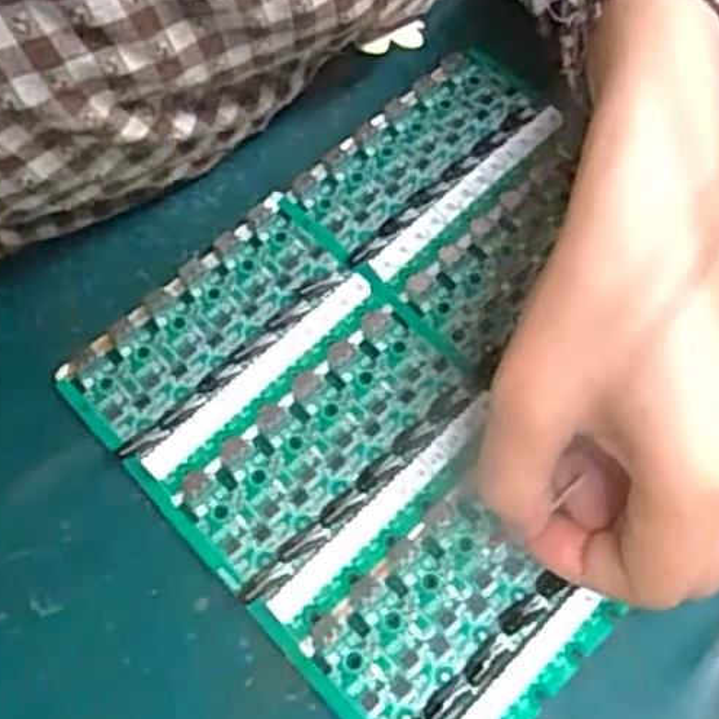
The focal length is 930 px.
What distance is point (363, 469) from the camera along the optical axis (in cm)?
30.7

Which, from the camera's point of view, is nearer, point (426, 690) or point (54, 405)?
point (426, 690)

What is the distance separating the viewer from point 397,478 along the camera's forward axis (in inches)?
11.96

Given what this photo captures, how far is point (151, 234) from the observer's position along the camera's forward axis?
353mm

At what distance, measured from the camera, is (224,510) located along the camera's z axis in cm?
30.9

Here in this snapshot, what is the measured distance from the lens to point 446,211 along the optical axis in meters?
0.34

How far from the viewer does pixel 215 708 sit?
0.29 meters

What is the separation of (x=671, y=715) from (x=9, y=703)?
7.75 inches

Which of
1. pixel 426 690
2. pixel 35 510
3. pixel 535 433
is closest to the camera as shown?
pixel 535 433

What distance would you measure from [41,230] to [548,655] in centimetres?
22.7

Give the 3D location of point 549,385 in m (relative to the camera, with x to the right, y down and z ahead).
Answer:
(0.050, 0.006, 0.239)

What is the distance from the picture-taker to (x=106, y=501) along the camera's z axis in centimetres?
31.8

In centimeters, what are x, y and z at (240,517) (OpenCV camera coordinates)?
(-3.7, 5.0, 30.8)

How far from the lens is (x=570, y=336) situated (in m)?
0.23

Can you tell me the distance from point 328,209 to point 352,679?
6.43 inches

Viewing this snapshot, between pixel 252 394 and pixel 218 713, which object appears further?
pixel 252 394

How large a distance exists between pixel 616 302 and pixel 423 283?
0.11 m

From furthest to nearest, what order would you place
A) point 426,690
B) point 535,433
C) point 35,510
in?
point 35,510, point 426,690, point 535,433

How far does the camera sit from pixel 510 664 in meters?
0.28

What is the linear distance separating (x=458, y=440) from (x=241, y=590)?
0.08 meters

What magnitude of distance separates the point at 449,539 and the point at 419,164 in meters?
0.14

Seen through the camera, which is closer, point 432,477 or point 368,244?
point 432,477

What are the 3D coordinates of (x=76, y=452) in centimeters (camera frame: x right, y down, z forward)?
(-9.4, 3.0, 32.6)
